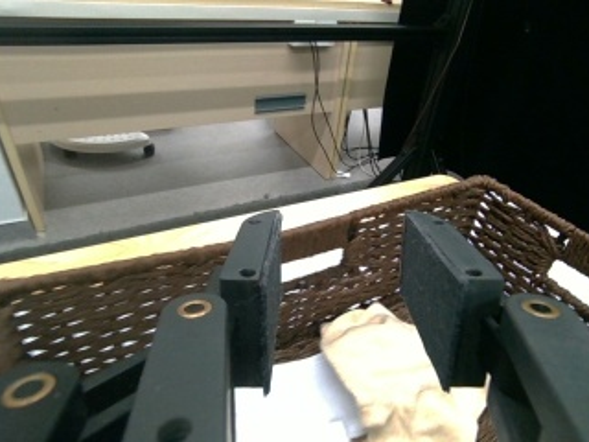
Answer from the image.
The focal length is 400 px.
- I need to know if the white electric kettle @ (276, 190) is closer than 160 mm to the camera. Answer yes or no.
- I can't see the white electric kettle here.
- Let me know the depth of pixel (547, 271).
- about 320 mm
- How far from the camera would you say the basket @ (94, 295) is?
- about 234 mm
- Tell me whether pixel (277, 190) is closer to the camera than pixel (369, 325). Answer yes or no.
- no
